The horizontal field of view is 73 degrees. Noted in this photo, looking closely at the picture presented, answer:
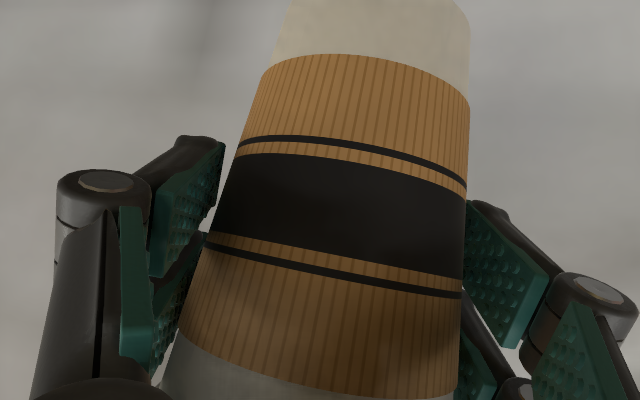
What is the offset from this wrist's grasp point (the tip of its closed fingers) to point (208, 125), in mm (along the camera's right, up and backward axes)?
(-89, 77, -211)

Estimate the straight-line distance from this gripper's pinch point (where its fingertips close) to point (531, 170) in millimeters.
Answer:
194

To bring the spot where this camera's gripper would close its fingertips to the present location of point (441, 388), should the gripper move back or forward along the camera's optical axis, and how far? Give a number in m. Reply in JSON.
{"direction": "back", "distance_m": 0.038}

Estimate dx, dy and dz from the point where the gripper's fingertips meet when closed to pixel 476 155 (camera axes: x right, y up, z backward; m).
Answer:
(0.098, 0.047, -0.152)

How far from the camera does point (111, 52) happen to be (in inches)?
15.09

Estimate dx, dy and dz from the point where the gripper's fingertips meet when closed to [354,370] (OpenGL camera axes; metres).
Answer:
(0.004, -0.012, 0.048)

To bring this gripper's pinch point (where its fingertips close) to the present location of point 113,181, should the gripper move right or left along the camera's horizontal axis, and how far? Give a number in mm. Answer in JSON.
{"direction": "left", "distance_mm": 41}

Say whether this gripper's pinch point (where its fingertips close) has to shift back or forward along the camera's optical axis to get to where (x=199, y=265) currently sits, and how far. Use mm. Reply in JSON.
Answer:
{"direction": "back", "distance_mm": 22}

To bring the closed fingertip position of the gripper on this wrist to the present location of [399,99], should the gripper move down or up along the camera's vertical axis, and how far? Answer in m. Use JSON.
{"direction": "up", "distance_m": 0.040}

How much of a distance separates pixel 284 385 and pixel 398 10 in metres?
0.082

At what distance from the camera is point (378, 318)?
0.083 meters

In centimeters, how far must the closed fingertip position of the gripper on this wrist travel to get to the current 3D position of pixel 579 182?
20.4

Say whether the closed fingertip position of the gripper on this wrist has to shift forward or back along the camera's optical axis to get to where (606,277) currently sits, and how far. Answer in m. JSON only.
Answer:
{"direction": "forward", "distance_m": 0.118}

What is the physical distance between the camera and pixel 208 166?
112mm

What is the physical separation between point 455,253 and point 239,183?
5.2 centimetres

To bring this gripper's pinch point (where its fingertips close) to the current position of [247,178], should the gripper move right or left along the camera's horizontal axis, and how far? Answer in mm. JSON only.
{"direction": "left", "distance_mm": 19}

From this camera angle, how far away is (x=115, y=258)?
6.1 centimetres

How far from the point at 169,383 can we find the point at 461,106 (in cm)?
9.2

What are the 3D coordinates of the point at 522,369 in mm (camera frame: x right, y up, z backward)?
(115, -96, -247)

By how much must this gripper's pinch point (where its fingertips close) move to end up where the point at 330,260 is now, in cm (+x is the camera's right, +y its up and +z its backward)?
(0.0, 0.7, 4.4)
